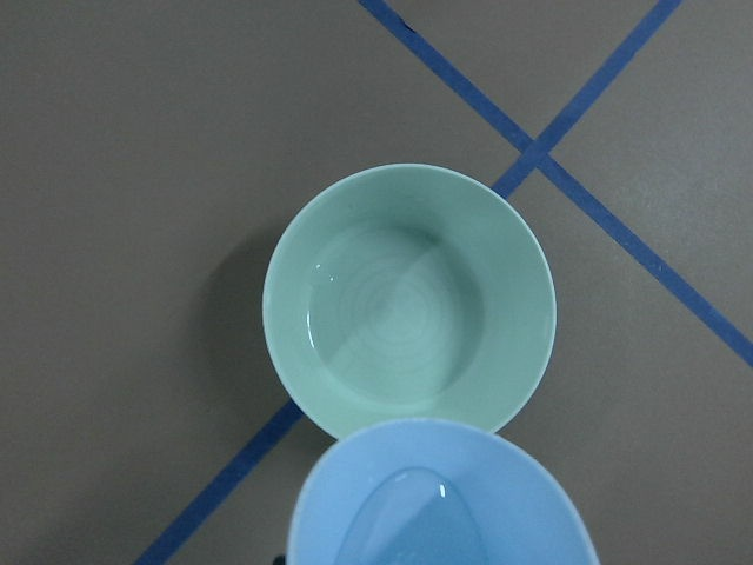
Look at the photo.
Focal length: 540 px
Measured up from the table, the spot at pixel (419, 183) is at 4 cm.
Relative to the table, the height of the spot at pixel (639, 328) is 0 cm.
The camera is 26 cm above the table.
